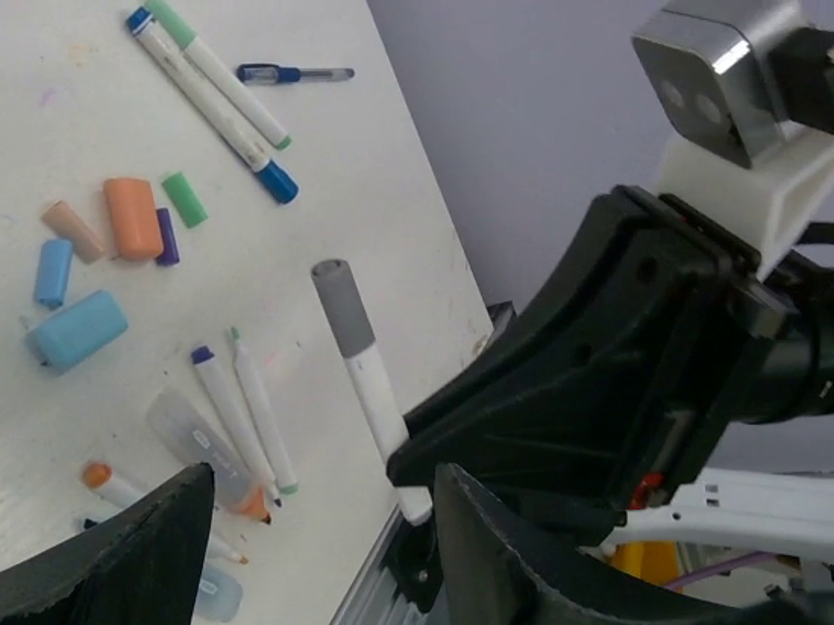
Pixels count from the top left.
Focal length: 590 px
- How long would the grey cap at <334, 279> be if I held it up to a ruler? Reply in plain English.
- The span of the grey cap at <334, 279> along its longest direction is 0.030 m.
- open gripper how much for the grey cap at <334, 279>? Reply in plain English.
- The width across the grey cap at <334, 279> works out to 0.012 m.
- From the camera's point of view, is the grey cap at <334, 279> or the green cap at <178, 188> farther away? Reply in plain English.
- Between the green cap at <178, 188> and the grey cap at <334, 279>, the greater distance from the camera belongs to the green cap.
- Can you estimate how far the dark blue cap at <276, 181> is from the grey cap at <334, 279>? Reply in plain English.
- The distance of the grey cap at <334, 279> from the dark blue cap at <276, 181> is about 0.256 m.
